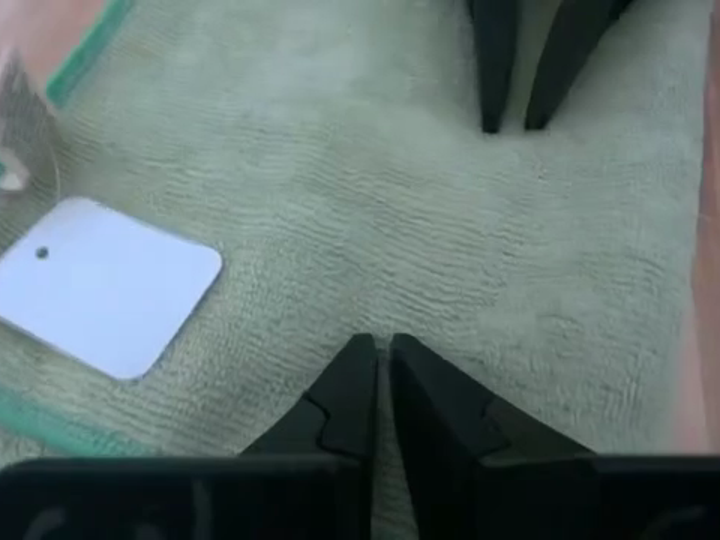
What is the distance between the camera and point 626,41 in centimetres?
15.0

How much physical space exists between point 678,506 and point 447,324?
0.251 feet

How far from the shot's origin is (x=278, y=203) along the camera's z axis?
12.8 cm

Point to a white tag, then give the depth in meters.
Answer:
[95,285], 0.119 meters

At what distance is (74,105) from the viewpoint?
0.145 meters

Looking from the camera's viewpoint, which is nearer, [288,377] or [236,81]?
[288,377]

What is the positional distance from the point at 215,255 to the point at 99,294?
30mm

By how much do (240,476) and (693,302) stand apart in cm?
11.9

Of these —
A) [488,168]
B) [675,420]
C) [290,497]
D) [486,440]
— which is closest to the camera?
[290,497]

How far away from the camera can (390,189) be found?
0.131 m

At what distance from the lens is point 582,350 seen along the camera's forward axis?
0.362ft

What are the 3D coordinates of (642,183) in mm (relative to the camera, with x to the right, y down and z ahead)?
(73, -22, 129)

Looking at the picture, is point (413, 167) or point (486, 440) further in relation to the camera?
point (413, 167)

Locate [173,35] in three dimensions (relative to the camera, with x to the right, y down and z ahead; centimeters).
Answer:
(-6.3, -7.8, 15.9)

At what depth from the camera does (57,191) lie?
132 mm

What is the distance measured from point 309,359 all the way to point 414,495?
38 mm

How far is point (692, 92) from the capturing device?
0.464 feet

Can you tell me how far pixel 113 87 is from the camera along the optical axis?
148 millimetres
